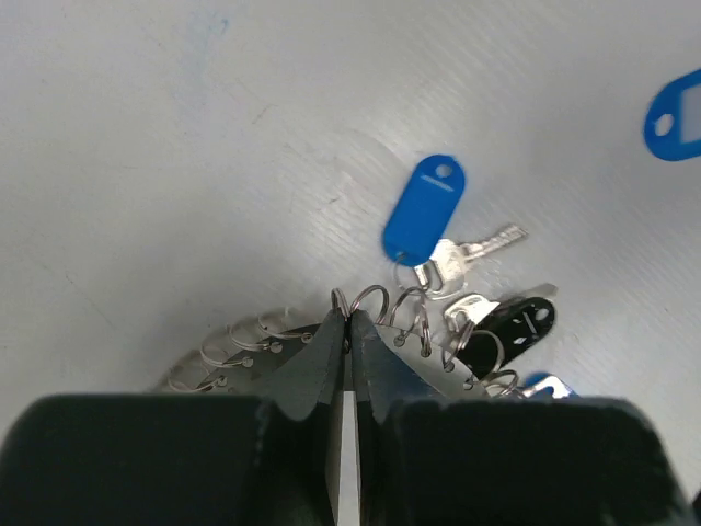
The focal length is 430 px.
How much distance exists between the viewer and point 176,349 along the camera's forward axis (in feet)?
0.530

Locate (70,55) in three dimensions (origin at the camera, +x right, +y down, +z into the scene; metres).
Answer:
(-0.101, -0.077, 0.152)

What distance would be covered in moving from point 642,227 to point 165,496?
0.222 metres

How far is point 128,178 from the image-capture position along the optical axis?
0.157 meters

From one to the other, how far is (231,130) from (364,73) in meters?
0.057

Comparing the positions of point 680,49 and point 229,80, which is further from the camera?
point 680,49

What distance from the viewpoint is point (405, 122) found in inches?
6.84

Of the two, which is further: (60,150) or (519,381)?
(519,381)

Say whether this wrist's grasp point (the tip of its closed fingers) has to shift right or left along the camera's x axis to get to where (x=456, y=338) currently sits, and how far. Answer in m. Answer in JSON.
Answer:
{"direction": "right", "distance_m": 0.045}

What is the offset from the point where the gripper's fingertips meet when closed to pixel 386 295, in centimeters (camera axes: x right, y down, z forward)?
(1.5, -0.7, 2.5)

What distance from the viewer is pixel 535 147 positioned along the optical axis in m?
0.183

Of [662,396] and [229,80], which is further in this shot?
[662,396]

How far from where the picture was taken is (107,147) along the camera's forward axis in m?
0.155

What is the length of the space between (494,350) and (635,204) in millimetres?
94

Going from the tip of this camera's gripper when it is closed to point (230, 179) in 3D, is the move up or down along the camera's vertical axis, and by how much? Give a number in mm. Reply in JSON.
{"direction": "up", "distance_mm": 52}

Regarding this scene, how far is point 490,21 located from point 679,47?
0.303ft

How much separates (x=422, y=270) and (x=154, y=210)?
0.106 m

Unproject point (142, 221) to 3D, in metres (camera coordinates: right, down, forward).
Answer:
(-0.078, -0.018, 0.158)

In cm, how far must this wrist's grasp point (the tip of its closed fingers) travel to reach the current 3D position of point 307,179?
5.8

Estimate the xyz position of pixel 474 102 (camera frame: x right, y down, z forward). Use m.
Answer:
(0.051, -0.070, 0.178)

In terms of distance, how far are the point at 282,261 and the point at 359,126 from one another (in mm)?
62

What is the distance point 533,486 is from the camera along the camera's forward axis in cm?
3.0

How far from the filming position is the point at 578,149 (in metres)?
0.187

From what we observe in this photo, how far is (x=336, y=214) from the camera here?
0.170m

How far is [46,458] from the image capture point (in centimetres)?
3.1
